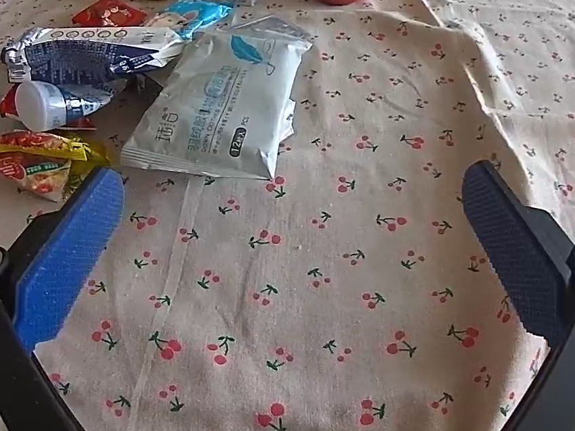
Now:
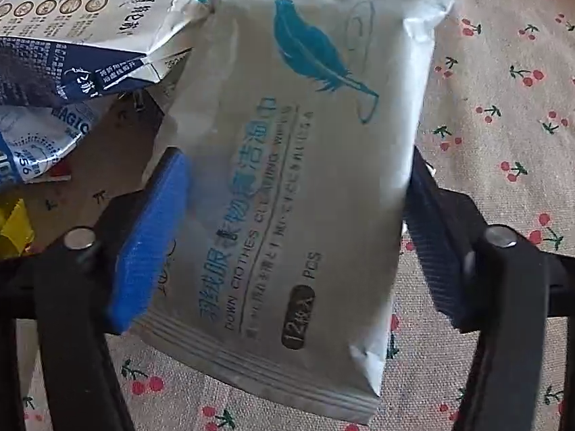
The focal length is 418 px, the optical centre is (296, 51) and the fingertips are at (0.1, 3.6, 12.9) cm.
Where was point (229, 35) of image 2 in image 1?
[208, 44]
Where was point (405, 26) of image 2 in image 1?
[289, 48]
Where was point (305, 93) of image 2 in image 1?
[243, 64]
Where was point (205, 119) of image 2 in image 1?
[192, 73]
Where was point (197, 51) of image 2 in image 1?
[182, 50]
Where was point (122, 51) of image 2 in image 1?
[146, 49]
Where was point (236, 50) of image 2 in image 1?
[211, 49]
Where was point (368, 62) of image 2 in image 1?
[271, 57]
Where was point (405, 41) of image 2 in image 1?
[288, 53]
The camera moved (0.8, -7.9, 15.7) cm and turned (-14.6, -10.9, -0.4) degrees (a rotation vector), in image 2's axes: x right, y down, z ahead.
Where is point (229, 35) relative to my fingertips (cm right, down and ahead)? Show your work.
In image 1: (208, 44)
Lens distortion: small
Corrected for the turn = (208, 44) rotated by (14.6, 10.9, 0.4) degrees = (288, -65)
Shift in y = -65 − 35 = -100 px
Pixels from centre = -65 − 51 = -116 px
Depth = (focal length × move down − pixels from centre × move ahead) / shift = (418 × (-7.9) − (-116) × 15.7) / (-100) = (-3302.2 − (-1821.2)) / (-100) = -1481 / (-100) = 14.8 cm
Right of the camera = (x − centre x) × depth / focal length = (229 − 296) × 14.8 / 418 = -2.4 cm
Down from the camera = (y − centre y) × depth / focal length = (35 − 51) × 14.8 / 418 = -0.6 cm
Offset = (right, down, depth) − fingertips = (-2.4, -0.6, 14.8) − (0.1, 3.6, 12.9) = (-2.5, -4.2, 1.9) cm
Between the fingers? no
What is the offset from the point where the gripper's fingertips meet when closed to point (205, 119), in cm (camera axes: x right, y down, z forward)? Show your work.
In image 1: (192, 73)
Lens distortion: small
Corrected for the turn = (192, 73) rotated by (14.6, 10.9, 0.4) degrees = (273, -35)
Shift in y = -35 − 119 = -154 px
Pixels from centre = -35 − 51 = -86 px
Depth = (focal length × move down − pixels from centre × move ahead) / shift = (418 × (-7.9) − (-86) × 15.7) / (-154) = (-3302.2 − (-1350.2)) / (-154) = -1952 / (-154) = 12.7 cm
Right of the camera = (x − centre x) × depth / focal length = (205 − 296) × 12.7 / 418 = -2.8 cm
Down from the camera = (y − centre y) × depth / focal length = (119 − 51) × 12.7 / 418 = 2.1 cm
Offset = (right, down, depth) − fingertips = (-2.8, 2.1, 12.7) − (0.1, 3.6, 12.9) = (-2.9, -1.5, -0.2) cm
Between the fingers? maybe
